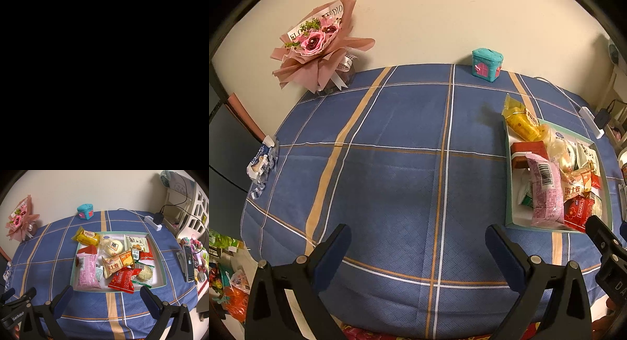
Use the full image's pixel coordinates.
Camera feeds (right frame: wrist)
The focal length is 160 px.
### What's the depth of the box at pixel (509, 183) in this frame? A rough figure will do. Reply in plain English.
Estimated at 217 mm.

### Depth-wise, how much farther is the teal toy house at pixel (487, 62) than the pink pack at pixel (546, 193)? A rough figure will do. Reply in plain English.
Around 164 mm deeper.

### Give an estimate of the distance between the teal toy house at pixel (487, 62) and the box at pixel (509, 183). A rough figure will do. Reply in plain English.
~346 mm

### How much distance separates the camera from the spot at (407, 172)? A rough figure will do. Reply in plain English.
Approximately 271 mm.

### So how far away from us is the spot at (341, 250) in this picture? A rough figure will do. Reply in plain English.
It's 87 mm away.

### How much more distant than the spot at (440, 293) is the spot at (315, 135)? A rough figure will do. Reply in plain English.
About 182 mm further away.

